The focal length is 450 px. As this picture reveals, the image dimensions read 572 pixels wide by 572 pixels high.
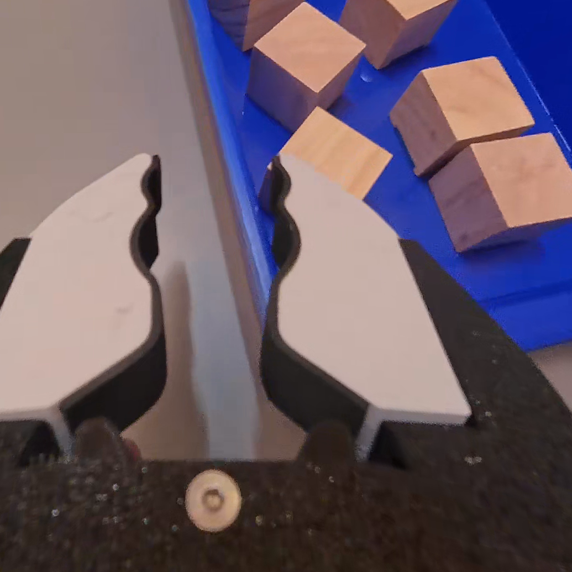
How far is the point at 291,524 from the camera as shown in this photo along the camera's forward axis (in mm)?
54

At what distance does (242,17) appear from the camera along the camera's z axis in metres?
0.209

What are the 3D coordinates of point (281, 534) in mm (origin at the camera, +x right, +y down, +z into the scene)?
(-1, 25, 53)

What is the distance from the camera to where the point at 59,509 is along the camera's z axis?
0.051m

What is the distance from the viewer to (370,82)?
0.793ft

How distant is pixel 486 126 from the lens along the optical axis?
200 millimetres

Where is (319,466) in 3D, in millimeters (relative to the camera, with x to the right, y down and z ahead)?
(3, 20, 58)

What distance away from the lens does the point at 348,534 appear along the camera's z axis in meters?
0.054

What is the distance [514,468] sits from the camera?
0.067m

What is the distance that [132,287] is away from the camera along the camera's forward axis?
0.079 m

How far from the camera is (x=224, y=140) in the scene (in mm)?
121
